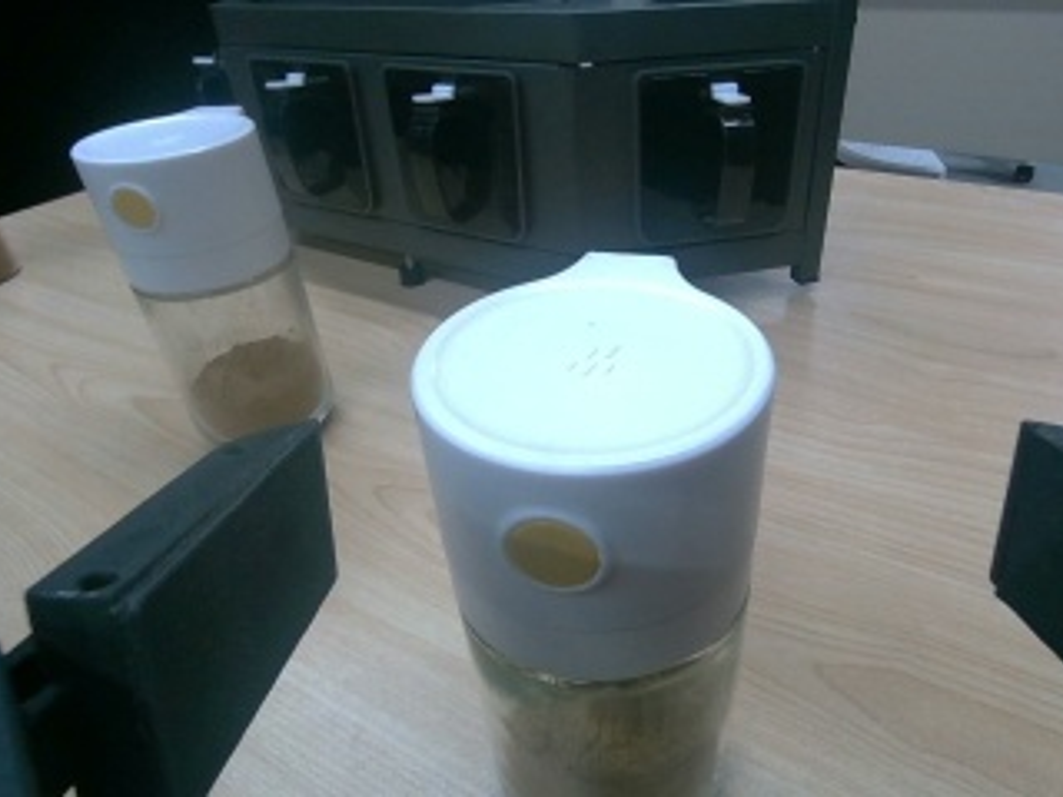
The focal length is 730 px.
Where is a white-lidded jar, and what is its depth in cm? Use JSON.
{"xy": [174, 174], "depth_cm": 23.8}
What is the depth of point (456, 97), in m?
0.348
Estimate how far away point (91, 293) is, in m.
0.462
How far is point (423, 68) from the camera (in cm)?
35.9
